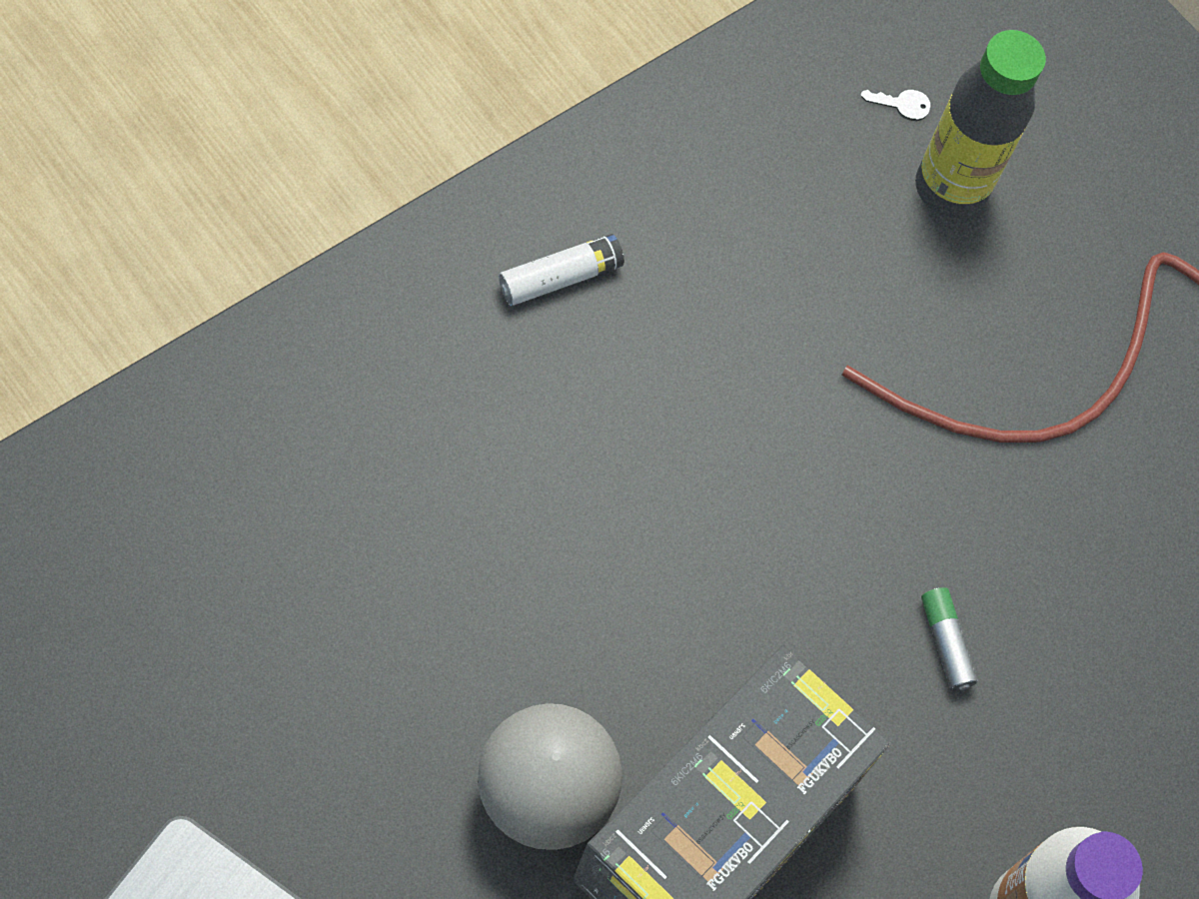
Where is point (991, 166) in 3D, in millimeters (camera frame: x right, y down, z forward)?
(207, -150, 1101)

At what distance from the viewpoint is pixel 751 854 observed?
3.003ft

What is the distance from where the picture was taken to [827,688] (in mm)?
950

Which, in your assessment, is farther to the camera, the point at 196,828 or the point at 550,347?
the point at 550,347

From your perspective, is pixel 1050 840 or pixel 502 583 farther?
pixel 502 583

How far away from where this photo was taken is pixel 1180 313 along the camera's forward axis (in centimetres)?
113.8

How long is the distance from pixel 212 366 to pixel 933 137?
40.1 cm

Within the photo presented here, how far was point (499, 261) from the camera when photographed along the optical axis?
1108mm

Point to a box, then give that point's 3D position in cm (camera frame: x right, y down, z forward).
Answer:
(736, 793), at (6.1, 15.3, 92.6)

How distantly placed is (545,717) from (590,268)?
0.264 metres

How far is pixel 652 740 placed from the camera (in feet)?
3.312

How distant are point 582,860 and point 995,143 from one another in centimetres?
42.8

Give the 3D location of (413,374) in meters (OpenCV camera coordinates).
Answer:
(-0.096, -0.039, 1.076)

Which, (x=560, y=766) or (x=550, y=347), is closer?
(x=560, y=766)

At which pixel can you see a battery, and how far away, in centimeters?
[949, 639], 103.1 centimeters

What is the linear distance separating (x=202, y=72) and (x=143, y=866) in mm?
1109

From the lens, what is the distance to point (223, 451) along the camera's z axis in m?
1.048

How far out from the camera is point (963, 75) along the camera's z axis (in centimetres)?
107.7

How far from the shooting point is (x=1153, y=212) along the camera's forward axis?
1.163 m
